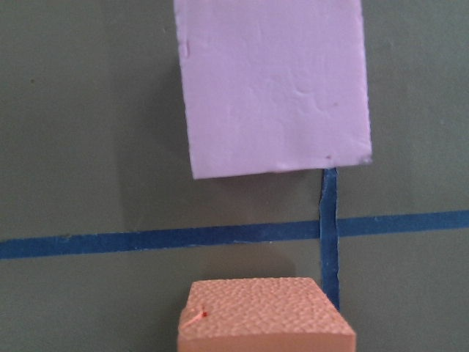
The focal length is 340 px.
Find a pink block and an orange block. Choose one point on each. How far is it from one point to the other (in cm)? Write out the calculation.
Pink block: at (274, 70), depth ≈ 11.2 cm
Orange block: at (283, 314), depth ≈ 12.4 cm
Difference in the image plane ≈ 8.5 cm
Depth difference = 12.4 − 11.2 = 1.2 cm
Total distance = √(difference in the image plane² + depth difference²) = √(8.5² + 1.2²) = 8.6 cm
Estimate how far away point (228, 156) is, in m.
0.113
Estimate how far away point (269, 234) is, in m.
0.177
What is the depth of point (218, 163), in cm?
11.3
